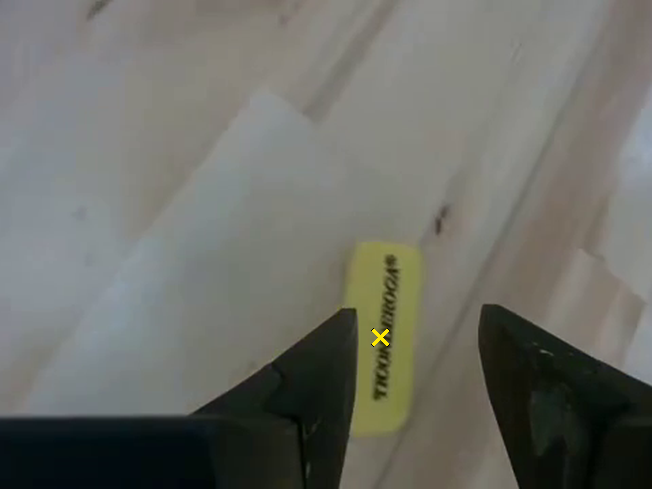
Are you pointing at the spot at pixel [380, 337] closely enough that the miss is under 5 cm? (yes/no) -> Yes.
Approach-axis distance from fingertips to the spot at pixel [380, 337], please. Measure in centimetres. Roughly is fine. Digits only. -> 2
